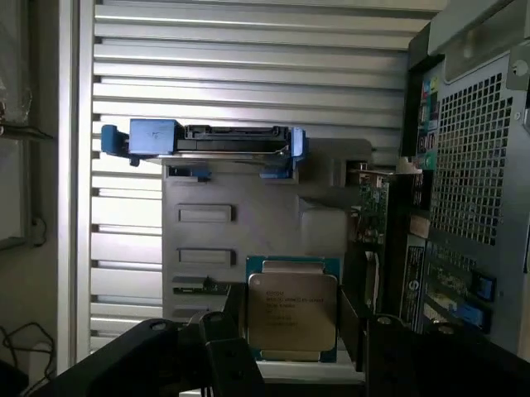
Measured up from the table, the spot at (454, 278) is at 10 centimeters.
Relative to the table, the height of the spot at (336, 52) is 0 centimeters.
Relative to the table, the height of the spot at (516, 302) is 17 centimeters.
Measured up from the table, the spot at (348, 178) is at 4 centimeters.
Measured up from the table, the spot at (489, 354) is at 27 centimeters.
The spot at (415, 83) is 2 centimeters above the table.
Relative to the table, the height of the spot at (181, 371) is 25 centimeters.
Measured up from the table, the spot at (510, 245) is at 16 centimeters.
